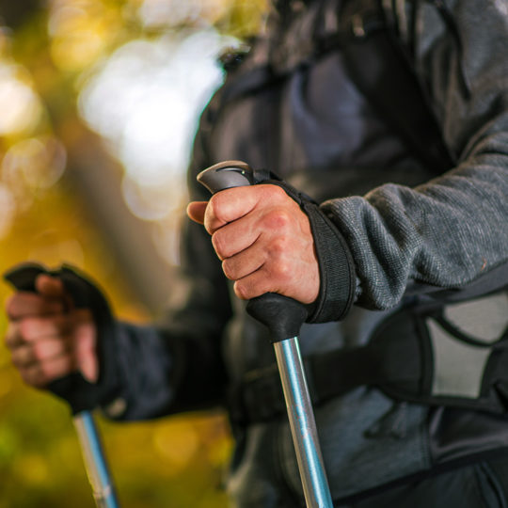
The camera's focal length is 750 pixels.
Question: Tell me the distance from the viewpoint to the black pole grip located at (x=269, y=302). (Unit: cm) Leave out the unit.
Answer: 59.9

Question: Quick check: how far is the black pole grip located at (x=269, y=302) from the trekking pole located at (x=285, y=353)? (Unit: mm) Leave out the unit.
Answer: 47

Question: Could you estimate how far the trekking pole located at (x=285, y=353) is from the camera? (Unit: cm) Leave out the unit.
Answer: 61.4

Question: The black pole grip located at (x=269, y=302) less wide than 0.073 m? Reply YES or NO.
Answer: YES.

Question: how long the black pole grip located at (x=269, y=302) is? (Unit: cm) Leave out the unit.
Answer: 15.0

